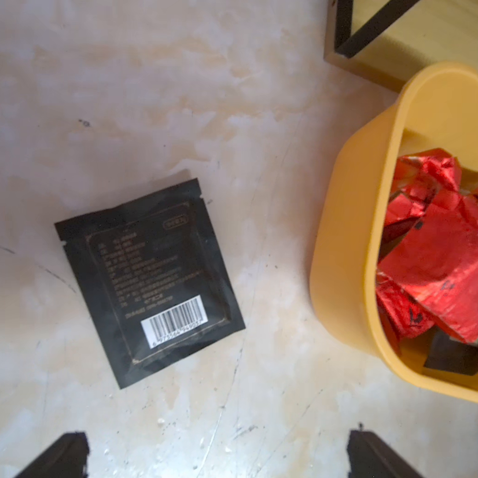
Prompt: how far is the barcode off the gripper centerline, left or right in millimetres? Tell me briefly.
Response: Roughly 20 millimeters left for the barcode.

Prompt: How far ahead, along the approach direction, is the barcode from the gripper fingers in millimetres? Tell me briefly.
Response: 84 millimeters more.

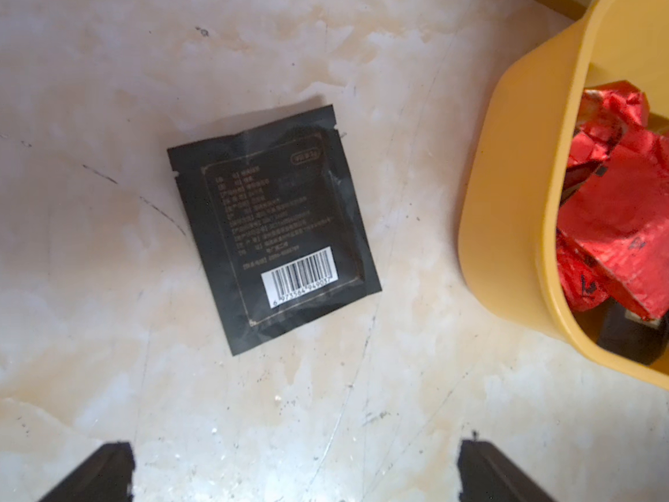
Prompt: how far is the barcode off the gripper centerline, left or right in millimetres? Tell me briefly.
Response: Roughly 5 millimeters right for the barcode.

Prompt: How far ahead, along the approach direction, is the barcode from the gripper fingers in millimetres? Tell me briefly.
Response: 92 millimeters more.

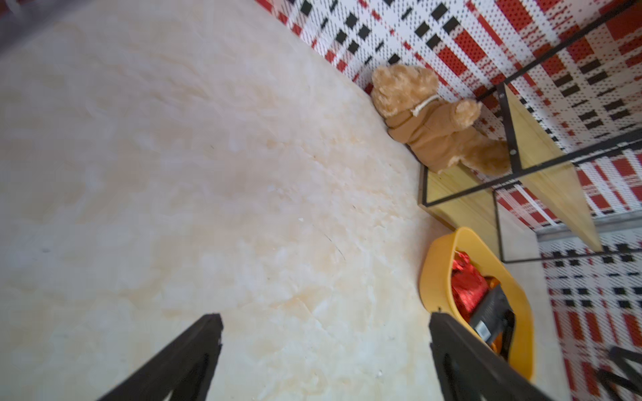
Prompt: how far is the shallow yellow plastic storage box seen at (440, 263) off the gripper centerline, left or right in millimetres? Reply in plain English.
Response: Roughly 183 millimeters right for the shallow yellow plastic storage box.

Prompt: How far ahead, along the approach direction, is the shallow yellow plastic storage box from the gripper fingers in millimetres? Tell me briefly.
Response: 209 millimeters more.

